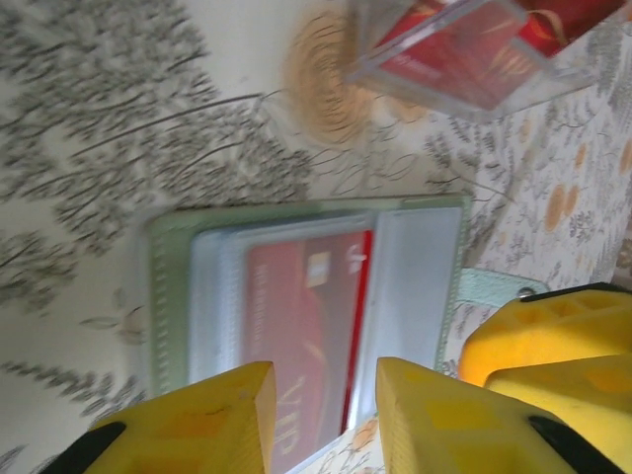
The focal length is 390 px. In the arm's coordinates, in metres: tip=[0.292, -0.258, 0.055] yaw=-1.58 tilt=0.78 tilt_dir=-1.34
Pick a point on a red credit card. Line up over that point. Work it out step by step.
Red credit card: at (306, 316)
Spot straight below the gripper: (263, 337)
Offset right in the picture ≈ 0.017 m
Offset up in the picture ≈ 0.000 m
Picture right, in the arm's axes = (cos(yaw), sin(yaw)) = (cos(-1.58), sin(-1.58)) = (-0.009, -1.000)
Picture up, in the arm's axes = (-sin(yaw), cos(yaw)) = (1.000, -0.009)
Move = offset right × picture right + offset up × picture up = 0.017 × (-0.009, -1.000) + 0.000 × (1.000, -0.009) = (0.000, -0.017) m
Target = tip + move = (0.292, -0.258) + (0.000, -0.017) = (0.292, -0.275) m
Length of the move = √(0.000² + (-0.017)²) = 0.017 m
Lined up before moving (within 0.02 m)? 0.017 < 0.02, so yes
